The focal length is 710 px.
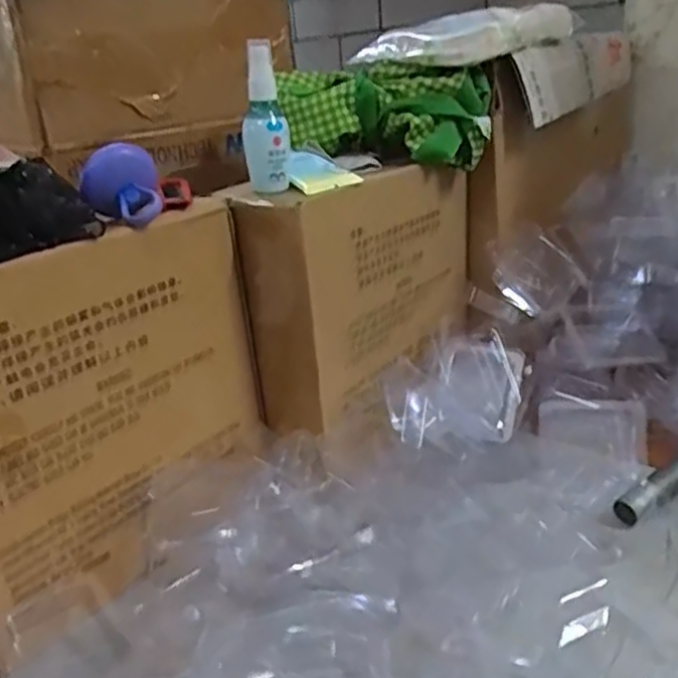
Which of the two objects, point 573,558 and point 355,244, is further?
point 355,244

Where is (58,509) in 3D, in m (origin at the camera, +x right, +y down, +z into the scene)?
(-0.202, 0.123, 0.513)

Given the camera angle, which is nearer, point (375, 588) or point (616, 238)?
point (375, 588)

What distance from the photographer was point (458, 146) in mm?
700

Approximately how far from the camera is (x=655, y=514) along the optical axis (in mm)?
592

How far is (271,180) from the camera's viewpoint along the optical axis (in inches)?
24.26

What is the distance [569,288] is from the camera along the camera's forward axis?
0.755m

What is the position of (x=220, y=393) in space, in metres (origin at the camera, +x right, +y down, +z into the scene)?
(-0.104, 0.048, 0.629)

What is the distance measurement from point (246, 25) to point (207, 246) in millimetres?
384

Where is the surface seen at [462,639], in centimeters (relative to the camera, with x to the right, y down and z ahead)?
(8.1, 19.8, 47.0)

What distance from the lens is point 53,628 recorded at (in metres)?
0.507

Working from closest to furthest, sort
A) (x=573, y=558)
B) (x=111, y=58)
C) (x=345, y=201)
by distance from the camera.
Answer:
1. (x=573, y=558)
2. (x=345, y=201)
3. (x=111, y=58)

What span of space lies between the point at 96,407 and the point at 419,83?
424 millimetres

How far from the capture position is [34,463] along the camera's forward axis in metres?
0.493

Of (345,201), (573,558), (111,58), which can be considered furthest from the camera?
(111,58)

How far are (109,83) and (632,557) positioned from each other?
0.676m

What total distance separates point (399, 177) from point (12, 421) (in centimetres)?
40.6

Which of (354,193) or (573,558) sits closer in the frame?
(573,558)

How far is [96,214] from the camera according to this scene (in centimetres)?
52.9

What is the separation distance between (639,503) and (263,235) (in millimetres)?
383

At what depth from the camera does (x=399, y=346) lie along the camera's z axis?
0.732 meters

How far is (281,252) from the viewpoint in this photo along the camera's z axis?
1.942 ft

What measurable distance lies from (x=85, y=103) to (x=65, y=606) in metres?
0.502
